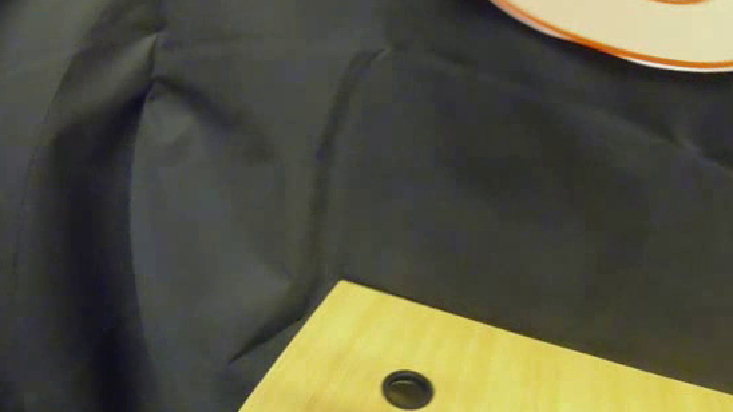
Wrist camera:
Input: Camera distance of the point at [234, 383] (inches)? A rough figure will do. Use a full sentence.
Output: In camera coordinates, the point at [234, 383] has a depth of 19in.
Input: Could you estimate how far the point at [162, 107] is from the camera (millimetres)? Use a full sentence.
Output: In camera coordinates, the point at [162, 107] has a depth of 397mm.
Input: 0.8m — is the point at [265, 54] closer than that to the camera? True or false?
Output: true
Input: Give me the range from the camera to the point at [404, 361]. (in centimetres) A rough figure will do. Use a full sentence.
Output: The depth of the point at [404, 361] is 45cm.
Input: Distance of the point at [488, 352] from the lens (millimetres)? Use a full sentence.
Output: From the lens, the point at [488, 352] is about 471mm away.
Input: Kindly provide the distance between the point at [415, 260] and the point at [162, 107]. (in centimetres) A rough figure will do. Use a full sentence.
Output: As the crow flies, the point at [415, 260] to the point at [162, 107] is 35cm.
